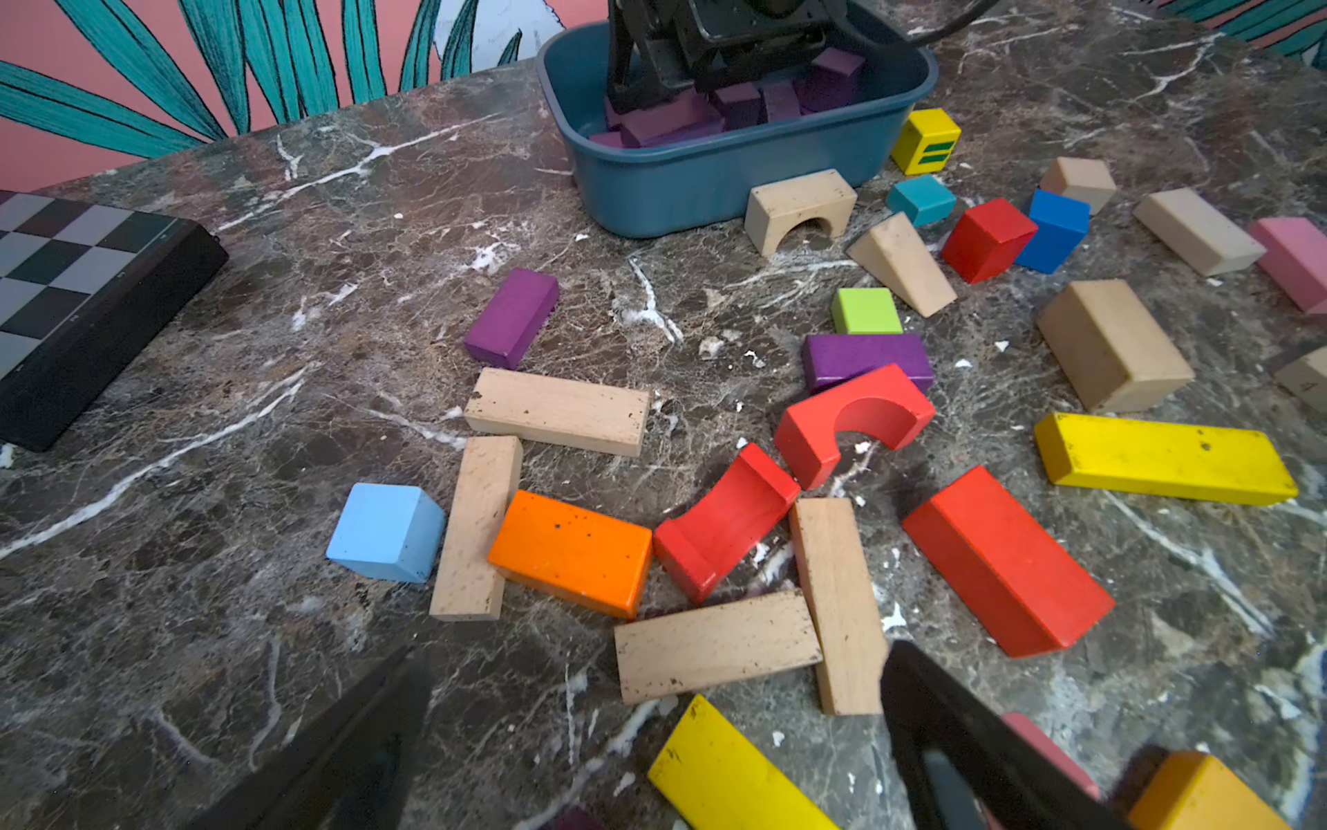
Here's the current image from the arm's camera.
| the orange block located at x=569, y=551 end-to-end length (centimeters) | 6.0 |
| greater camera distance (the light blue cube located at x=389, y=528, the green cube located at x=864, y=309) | green cube |
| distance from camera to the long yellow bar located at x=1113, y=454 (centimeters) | 21.0 |
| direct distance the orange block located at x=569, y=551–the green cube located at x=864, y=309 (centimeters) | 19.6 |
